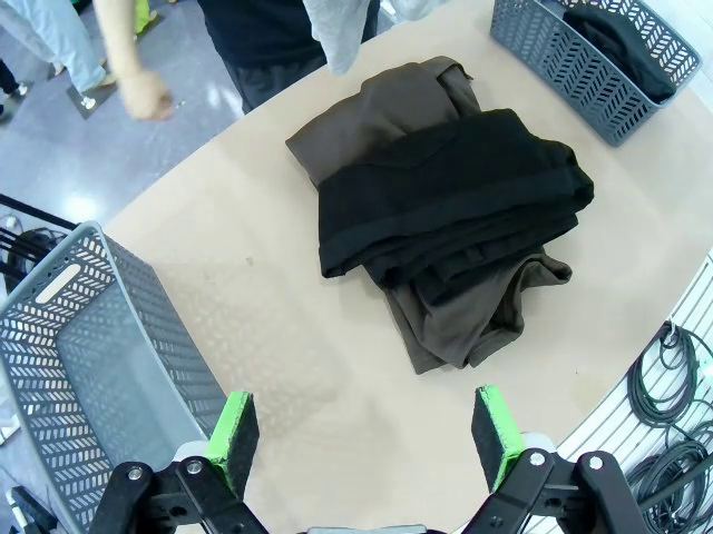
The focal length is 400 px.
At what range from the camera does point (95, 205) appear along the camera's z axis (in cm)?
152.4

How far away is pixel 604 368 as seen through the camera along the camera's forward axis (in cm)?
42.3

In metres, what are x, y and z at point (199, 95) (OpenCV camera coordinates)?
(-0.705, -0.796, 1.619)

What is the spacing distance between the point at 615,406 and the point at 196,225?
2.294 ft

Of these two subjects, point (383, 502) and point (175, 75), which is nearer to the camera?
point (383, 502)

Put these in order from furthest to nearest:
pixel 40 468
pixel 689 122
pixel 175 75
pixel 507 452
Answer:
1. pixel 175 75
2. pixel 689 122
3. pixel 40 468
4. pixel 507 452

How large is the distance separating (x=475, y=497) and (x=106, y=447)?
47.3cm

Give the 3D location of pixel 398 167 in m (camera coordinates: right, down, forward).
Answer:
(0.045, -0.106, 0.405)

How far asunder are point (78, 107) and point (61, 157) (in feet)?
1.030

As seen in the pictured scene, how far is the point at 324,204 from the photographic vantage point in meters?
0.429

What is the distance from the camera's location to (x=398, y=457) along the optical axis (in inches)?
16.44

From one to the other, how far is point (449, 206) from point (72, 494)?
20.38 inches

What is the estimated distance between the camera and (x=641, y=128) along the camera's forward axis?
49.7 centimetres

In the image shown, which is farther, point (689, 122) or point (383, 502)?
point (689, 122)

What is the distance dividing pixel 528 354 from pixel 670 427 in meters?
0.405

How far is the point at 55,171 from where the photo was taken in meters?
1.594

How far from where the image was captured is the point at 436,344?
1.309ft

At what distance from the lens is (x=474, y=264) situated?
0.357 metres

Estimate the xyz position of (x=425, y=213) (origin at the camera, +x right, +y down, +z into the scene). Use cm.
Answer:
(6.6, -5.4, 37.3)

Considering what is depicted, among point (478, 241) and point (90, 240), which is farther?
point (90, 240)

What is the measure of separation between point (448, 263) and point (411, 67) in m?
0.258

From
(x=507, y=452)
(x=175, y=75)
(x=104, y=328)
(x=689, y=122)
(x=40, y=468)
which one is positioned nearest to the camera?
(x=507, y=452)

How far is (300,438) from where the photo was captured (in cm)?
42.9
